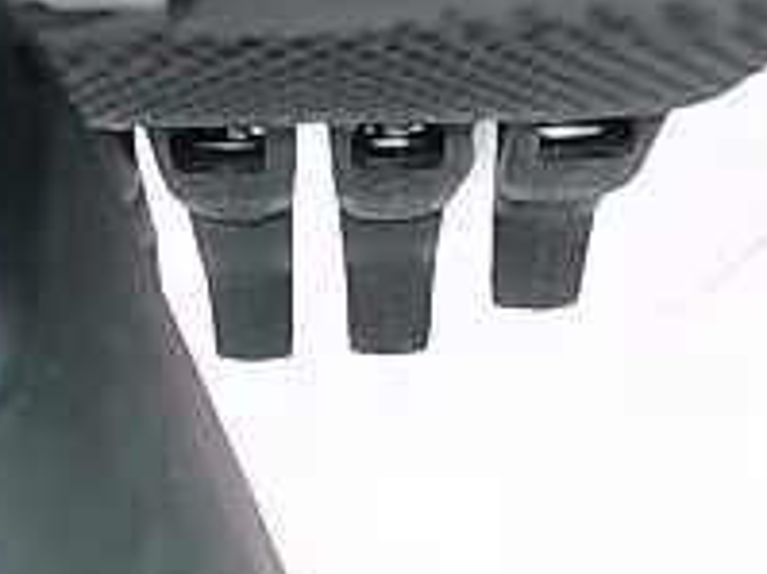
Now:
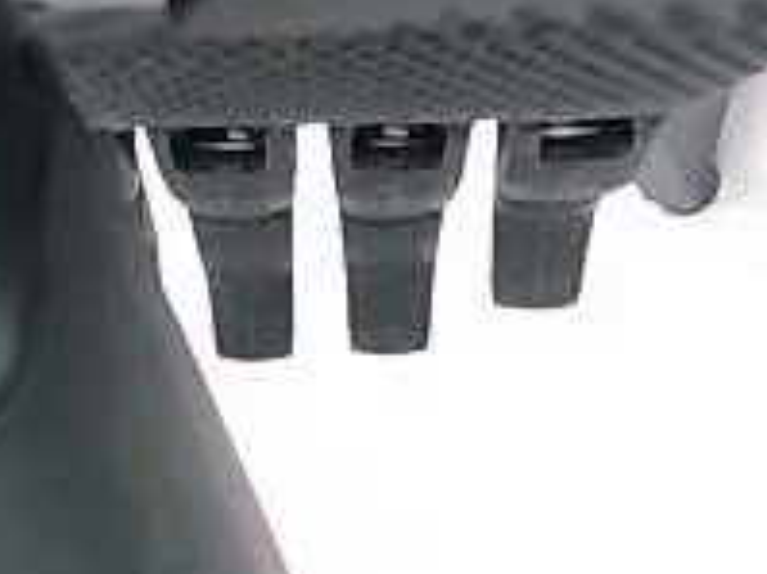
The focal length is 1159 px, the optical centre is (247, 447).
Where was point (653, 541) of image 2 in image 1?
[360, 522]
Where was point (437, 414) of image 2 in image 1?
hidden
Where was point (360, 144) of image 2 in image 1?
on the gripper
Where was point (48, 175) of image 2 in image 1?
on the gripper
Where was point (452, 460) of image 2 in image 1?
hidden
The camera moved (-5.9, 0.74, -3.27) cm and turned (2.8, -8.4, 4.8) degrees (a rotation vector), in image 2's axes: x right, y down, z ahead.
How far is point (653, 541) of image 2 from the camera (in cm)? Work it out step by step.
Match in image 1: (360, 522)
Lens distortion: small
Corrected for the turn = (360, 522) rotated by (-2.8, 8.4, -4.8) degrees = (545, 565)
Shift in x = 545 - 653 = -108 px
Pixels from centre = 545 - 247 = 298 px
Depth = (focal length × move right - pixels from centre × move ahead) / shift = (1159 × (-5.9) - 298 × (-3.27)) / (-108) = (-6838.1 - (-974.46)) / (-108) = -5863.64 / (-108) = 54.3 cm
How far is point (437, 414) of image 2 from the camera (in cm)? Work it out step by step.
Match in image 1: hidden, so can't triangulate
Depth ≈ 62.5 cm
